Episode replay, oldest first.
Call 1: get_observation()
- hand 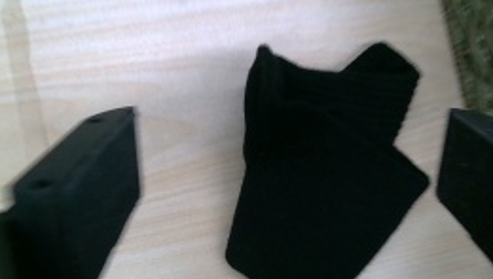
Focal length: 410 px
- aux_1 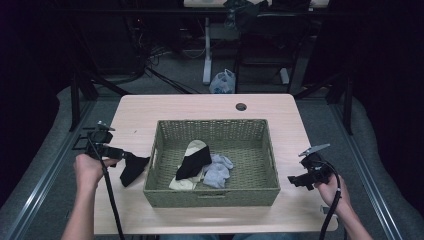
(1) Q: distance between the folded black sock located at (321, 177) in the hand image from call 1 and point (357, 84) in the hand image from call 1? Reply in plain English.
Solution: The straight-line distance between the folded black sock located at (321, 177) in the hand image from call 1 and point (357, 84) in the hand image from call 1 is 46 millimetres.
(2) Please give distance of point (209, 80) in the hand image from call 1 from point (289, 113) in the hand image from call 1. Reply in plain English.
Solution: The distance from point (209, 80) in the hand image from call 1 to point (289, 113) in the hand image from call 1 is 40 millimetres.
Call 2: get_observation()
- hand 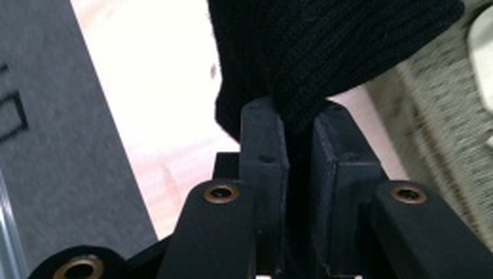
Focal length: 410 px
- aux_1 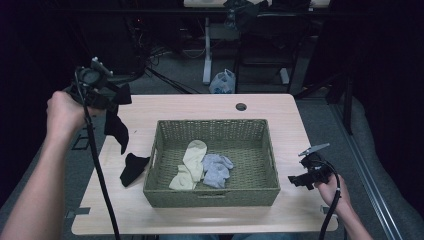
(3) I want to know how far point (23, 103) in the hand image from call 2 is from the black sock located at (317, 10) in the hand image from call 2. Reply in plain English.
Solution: In the real scene, point (23, 103) in the hand image from call 2 and the black sock located at (317, 10) in the hand image from call 2 are separated by 1204 millimetres, point to point.
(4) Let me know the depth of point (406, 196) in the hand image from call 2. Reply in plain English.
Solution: Point (406, 196) in the hand image from call 2 lies at roughly 78 millimetres from the camera.
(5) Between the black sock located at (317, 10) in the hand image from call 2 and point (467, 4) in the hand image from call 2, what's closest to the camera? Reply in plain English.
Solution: Depth-wise, of the black sock located at (317, 10) in the hand image from call 2 and point (467, 4) in the hand image from call 2, the nearer is the black sock located at (317, 10) in the hand image from call 2.
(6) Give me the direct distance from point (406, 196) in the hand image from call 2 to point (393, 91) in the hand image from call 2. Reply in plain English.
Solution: Between point (406, 196) in the hand image from call 2 and point (393, 91) in the hand image from call 2, the distance is 224 millimetres.
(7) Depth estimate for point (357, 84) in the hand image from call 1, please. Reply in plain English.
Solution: The range from the camera to point (357, 84) in the hand image from call 1 is 188 millimetres.
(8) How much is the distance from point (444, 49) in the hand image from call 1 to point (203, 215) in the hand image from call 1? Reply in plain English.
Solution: From point (444, 49) in the hand image from call 1 to point (203, 215) in the hand image from call 1 it is 142 millimetres.
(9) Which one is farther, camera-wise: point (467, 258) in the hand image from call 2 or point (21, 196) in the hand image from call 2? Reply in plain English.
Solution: Comparing how far point (467, 258) in the hand image from call 2 and point (21, 196) in the hand image from call 2 are from the camera, the farther is point (21, 196) in the hand image from call 2.
